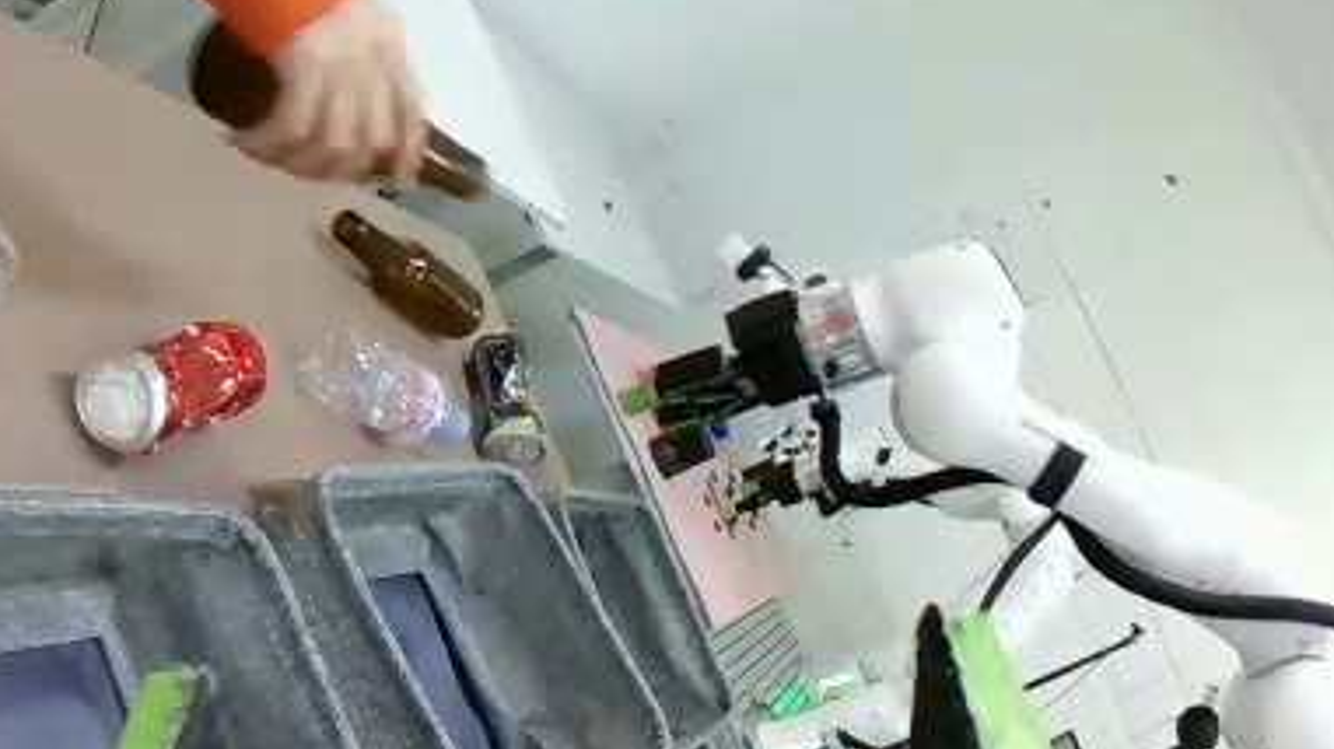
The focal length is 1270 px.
(1) Compute the depth of the red can in camera coordinates. Use centimeters.
Solution: 60.5
(2) How wide must the gripper open to fit around the red can? Use centimeters.
Solution: 4.7
